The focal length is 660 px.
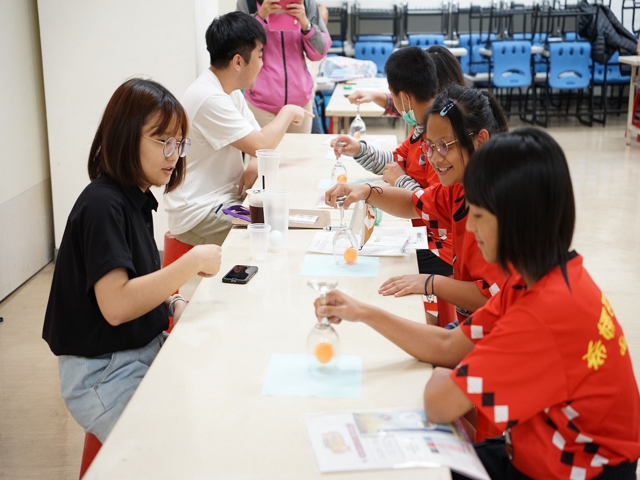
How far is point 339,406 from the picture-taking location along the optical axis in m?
1.26

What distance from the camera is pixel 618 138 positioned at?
26.3 feet

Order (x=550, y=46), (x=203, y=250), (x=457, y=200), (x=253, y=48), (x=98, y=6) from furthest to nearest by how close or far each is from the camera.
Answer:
(x=550, y=46) → (x=98, y=6) → (x=253, y=48) → (x=457, y=200) → (x=203, y=250)

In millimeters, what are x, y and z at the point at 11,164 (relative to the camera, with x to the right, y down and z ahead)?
(-1707, -418, 3625)

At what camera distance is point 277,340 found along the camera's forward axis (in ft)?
4.99

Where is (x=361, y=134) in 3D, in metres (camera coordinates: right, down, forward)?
(0.24, -0.62, 3.88)

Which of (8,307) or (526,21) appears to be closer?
(8,307)

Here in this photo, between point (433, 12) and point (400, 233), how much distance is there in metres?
8.14

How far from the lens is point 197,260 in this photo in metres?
1.71

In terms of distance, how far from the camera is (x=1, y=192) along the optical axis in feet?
11.5

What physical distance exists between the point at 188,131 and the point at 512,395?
1.20 meters

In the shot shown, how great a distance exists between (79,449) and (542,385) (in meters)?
1.84

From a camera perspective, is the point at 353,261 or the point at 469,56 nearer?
the point at 353,261

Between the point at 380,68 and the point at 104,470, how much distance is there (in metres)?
8.15

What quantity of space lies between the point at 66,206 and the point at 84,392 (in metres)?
2.65

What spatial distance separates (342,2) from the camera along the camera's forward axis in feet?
31.8

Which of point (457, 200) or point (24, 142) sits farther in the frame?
point (24, 142)

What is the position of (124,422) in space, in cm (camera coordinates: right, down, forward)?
(-36, 34, 121)

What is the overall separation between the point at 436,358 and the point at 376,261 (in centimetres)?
64

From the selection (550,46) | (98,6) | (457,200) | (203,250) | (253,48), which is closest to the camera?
(203,250)

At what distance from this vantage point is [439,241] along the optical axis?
250cm

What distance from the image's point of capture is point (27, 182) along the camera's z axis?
12.5 feet

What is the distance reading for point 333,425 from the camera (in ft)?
3.90
